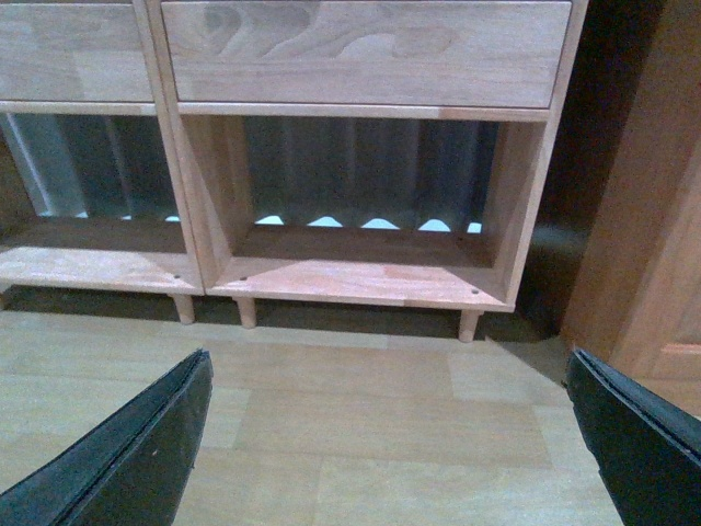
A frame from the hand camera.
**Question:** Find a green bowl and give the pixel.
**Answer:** Not in frame

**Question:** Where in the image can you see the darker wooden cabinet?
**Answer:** (657, 219)

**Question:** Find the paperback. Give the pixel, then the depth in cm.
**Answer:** Paperback not found

